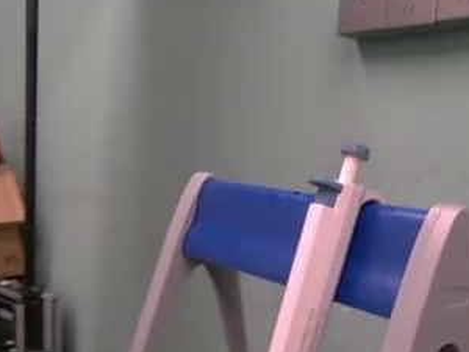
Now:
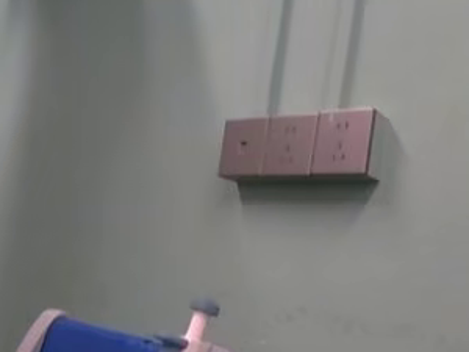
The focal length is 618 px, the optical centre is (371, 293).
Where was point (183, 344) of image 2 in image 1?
[338, 188]
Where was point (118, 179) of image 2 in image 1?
[236, 49]
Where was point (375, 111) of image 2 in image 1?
out of view
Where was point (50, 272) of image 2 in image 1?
[183, 151]
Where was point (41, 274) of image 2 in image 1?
[174, 153]
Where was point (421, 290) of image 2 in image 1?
out of view
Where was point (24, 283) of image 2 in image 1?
[160, 163]
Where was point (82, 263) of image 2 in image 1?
[210, 139]
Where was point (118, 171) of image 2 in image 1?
[235, 41]
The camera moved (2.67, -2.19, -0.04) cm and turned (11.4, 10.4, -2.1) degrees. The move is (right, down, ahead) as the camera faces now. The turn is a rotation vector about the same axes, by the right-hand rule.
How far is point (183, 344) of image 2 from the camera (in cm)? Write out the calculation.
Same point in image 1: (338, 188)
Lens distortion: small
Without the rotation = (338, 188) rotated by (-11.4, -10.4, 2.1) degrees = (226, 308)
Parallax in x = 226 - 183 = 43 px
Pixels from centre = 226 - 371 = -145 px
Depth = (focal length * move right - pixels from centre * move ahead) / parallax = (618 * 2.67 - (-145) * (-0.04)) / 43 = (1650.06 - 5.8) / 43 = 1644.26 / 43 = 38.2 cm
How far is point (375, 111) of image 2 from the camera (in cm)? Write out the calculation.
Same point in image 1: out of view, so can't triangulate
Depth ≈ 78.5 cm
